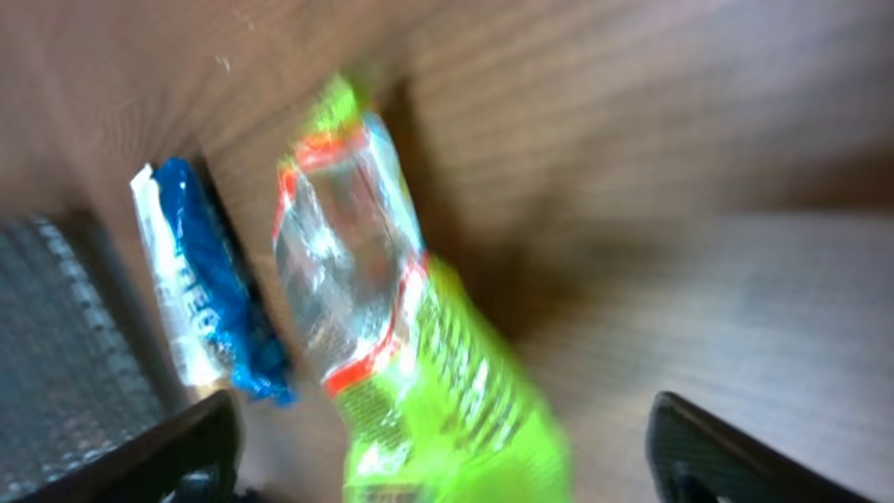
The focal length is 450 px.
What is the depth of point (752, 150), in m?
0.107
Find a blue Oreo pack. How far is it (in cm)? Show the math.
Position in the image: (228, 319)
Opposite edges: (156, 170), (266, 397)
Span in the image = √((266 - 156)² + (397 - 170)²) = 252 px
Real span ≈ 17.7 cm
Distance = focal length × real span / span in the image = 450 × 17.7 / 252 = 31.6 cm
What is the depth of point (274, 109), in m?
0.229
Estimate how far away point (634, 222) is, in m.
0.132
